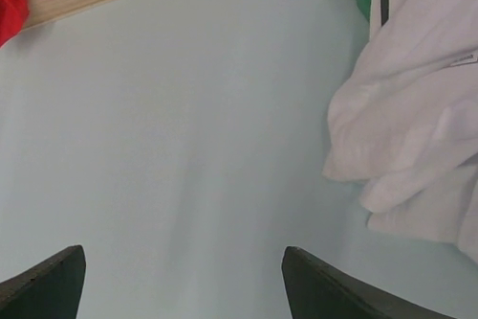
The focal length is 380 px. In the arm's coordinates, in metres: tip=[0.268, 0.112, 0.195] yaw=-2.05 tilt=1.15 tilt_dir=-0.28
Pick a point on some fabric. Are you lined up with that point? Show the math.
Fabric: at (407, 117)
Going straight down, the gripper lands at: (274, 273)
Error right in the image ≈ 0.098 m
Error up in the image ≈ 0.082 m
Image right, in the arm's axes = (cos(yaw), sin(yaw)) = (cos(-2.05), sin(-2.05)) = (-0.461, -0.887)
Image up, in the arm's axes = (-sin(yaw), cos(yaw)) = (0.887, -0.461)
Move = error right * image right + error up * image up = 0.098 * (-0.461, -0.887) + 0.082 * (0.887, -0.461) = (0.028, -0.125) m
Target = tip + move = (0.268, 0.112) + (0.028, -0.125) = (0.296, -0.013) m
Length of the move = sqrt(0.028^2 + (-0.125)^2) = 0.128 m
Lined up (within 0.02 m)? 0.128 >= 0.02, so no
